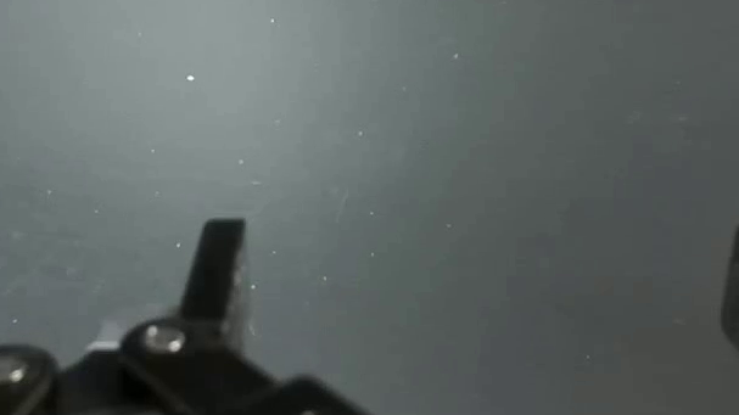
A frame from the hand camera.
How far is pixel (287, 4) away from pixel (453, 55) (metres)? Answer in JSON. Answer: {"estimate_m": 0.095}
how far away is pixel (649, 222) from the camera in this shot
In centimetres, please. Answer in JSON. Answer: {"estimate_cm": 56.8}
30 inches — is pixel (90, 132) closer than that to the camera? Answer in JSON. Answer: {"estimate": true}
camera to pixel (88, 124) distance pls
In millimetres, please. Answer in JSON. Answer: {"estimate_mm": 483}
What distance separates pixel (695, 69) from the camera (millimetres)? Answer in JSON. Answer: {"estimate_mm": 507}
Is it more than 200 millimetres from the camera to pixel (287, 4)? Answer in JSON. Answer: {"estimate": true}
